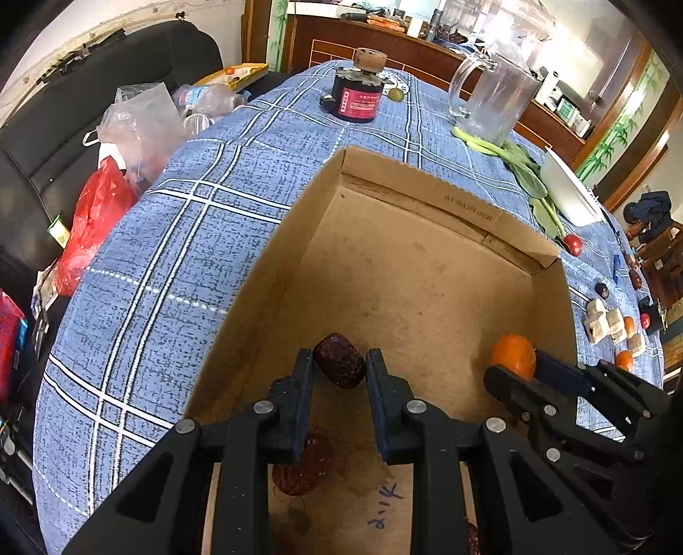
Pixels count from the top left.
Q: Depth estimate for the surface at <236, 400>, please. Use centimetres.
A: 11.3 centimetres
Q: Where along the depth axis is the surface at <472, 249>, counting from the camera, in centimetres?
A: 19.2 centimetres
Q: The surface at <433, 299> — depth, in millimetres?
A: 162 millimetres
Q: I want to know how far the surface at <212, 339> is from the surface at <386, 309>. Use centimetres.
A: 10.1 centimetres
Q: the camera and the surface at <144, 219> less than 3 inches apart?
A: no
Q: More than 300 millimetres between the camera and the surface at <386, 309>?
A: no
